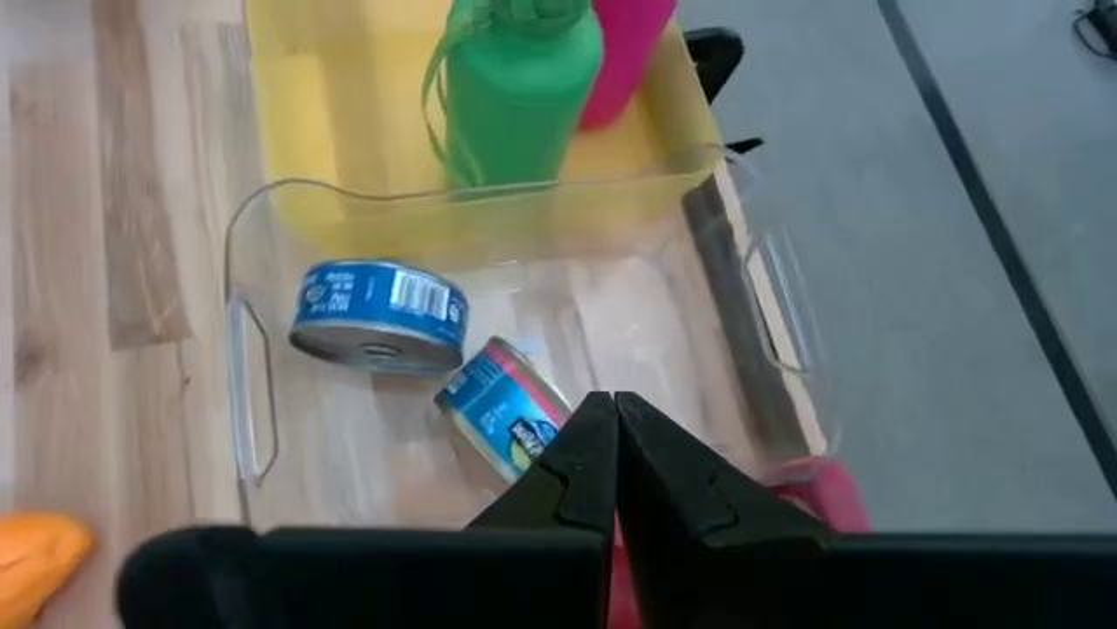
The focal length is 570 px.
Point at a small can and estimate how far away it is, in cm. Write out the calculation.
Pixel: (507, 407)
Opposite edges: (471, 440), (538, 374)
Size in the image = sqrt((538 - 471)^2 + (440 - 374)^2) = 94 px
Real size: about 4.2 cm
Distance = focal length * real size / size in the image = 570 * 4.2 / 94 = 25.5 cm
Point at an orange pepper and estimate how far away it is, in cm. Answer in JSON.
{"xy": [44, 540], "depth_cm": 25.0}
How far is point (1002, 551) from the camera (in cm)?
3.4
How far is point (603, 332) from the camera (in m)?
0.365
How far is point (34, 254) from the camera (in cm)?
31.2
